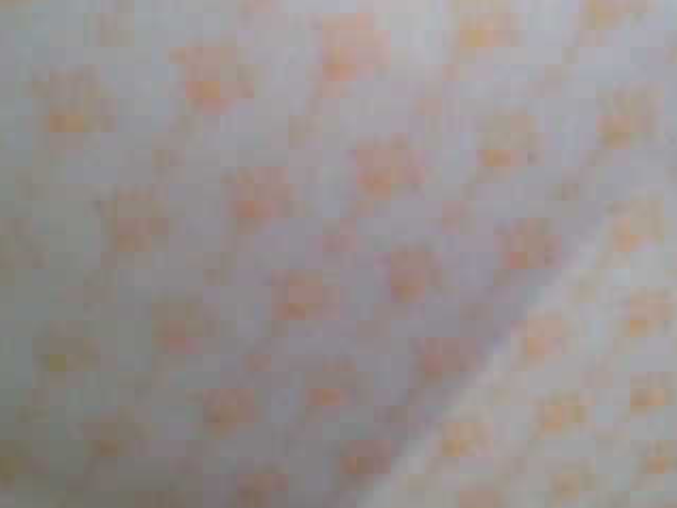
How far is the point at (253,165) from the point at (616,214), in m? About 0.299 m
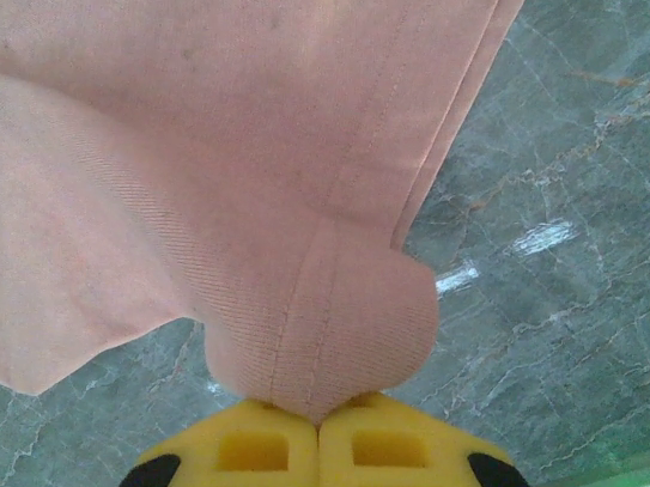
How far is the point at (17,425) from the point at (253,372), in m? About 0.219 m
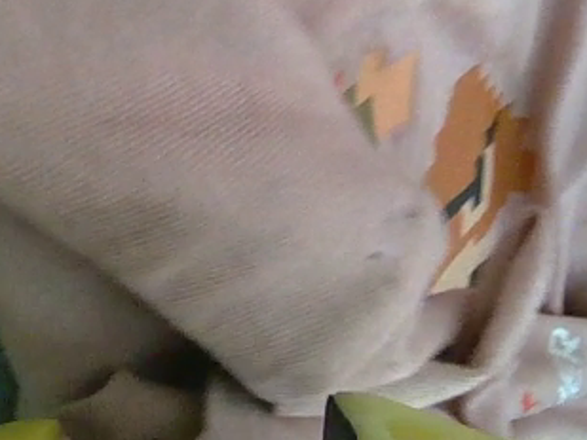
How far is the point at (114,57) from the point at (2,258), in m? About 0.031 m
